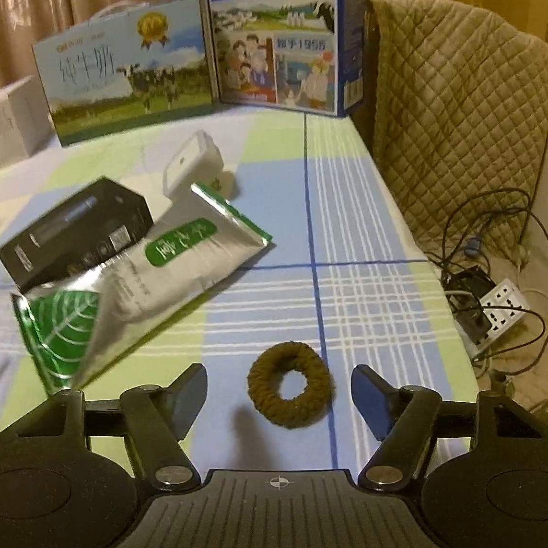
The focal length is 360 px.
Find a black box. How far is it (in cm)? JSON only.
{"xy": [99, 221], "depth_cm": 25.7}
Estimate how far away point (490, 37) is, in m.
0.444
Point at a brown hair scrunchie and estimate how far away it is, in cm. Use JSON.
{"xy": [291, 355], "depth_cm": 20.0}
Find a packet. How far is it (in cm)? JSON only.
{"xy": [78, 322], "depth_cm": 20.2}
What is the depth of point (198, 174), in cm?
30.9
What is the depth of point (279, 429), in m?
0.183
